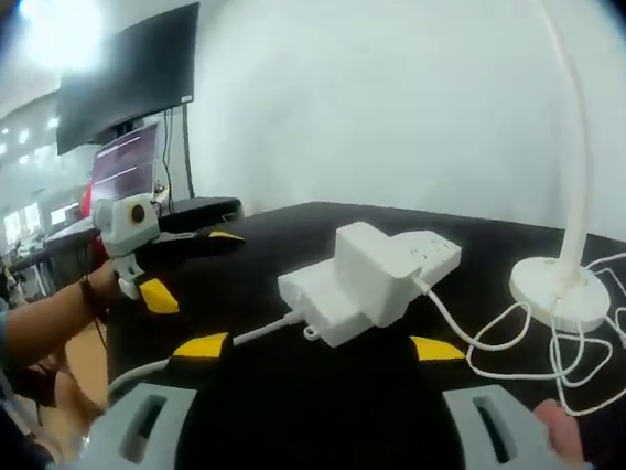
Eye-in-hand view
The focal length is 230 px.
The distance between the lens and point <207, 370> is 7.6 cm.
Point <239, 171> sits 129.7 cm from the camera.
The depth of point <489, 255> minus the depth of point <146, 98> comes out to -17.9 cm.
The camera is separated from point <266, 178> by 109.0 cm.
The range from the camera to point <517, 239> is 28.7 cm.
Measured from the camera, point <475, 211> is 45.7 cm away.
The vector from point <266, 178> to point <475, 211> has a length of 91.0 cm.
